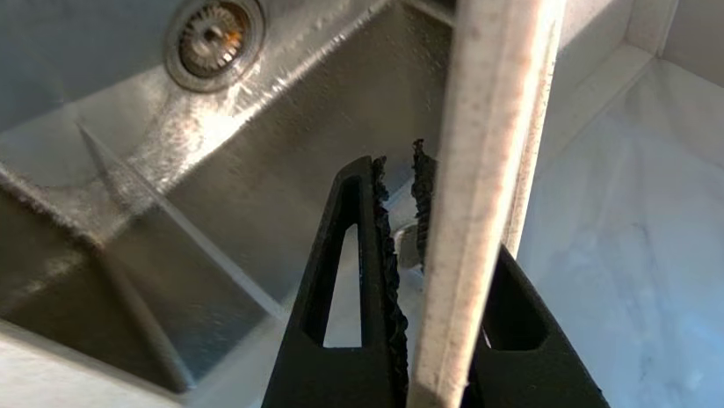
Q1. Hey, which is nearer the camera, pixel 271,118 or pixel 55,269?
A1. Pixel 55,269

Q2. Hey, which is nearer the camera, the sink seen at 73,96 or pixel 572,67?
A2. The sink seen at 73,96

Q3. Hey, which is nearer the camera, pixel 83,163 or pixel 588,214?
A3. Pixel 83,163

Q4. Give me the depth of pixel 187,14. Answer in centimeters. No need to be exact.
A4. 53 centimeters

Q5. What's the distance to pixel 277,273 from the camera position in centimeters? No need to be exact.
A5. 57 centimeters

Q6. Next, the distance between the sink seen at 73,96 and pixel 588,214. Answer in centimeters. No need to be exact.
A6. 55 centimeters

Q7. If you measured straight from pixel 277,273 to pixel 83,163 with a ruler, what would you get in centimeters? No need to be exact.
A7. 22 centimeters

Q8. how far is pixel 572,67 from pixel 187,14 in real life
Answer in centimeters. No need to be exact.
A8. 44 centimeters

